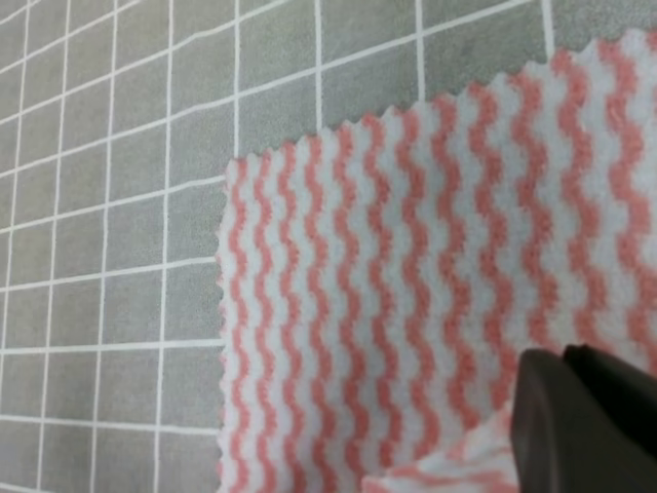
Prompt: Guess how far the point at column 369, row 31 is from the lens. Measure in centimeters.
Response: 26.1

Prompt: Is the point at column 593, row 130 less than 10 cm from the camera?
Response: No.

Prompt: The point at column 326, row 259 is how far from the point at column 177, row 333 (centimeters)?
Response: 9.3

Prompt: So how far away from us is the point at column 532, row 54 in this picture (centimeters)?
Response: 21.9

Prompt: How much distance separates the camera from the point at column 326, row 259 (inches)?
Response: 10.1

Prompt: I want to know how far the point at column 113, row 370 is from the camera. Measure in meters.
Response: 0.327

